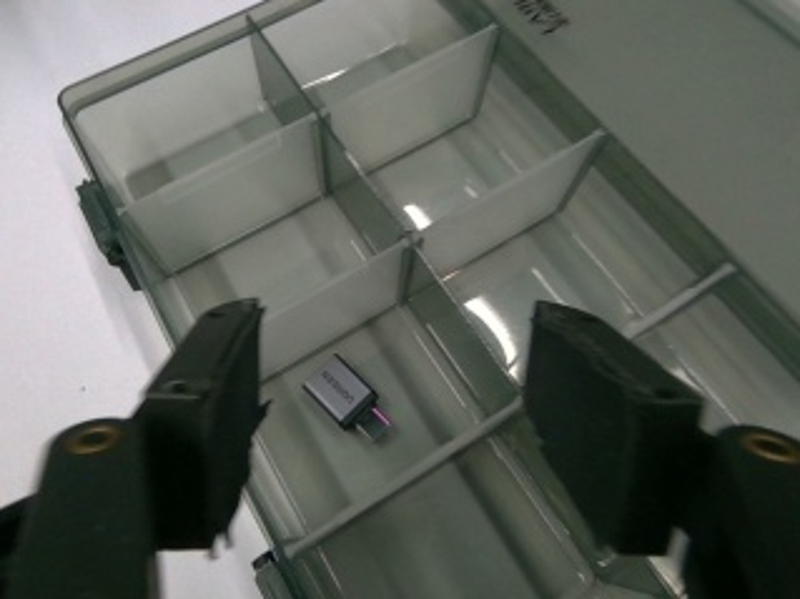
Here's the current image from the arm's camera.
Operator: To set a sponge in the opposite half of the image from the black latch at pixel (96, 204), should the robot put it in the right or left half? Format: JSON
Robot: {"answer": "right"}
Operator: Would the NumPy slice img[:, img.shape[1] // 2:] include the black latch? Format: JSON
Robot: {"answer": "no"}
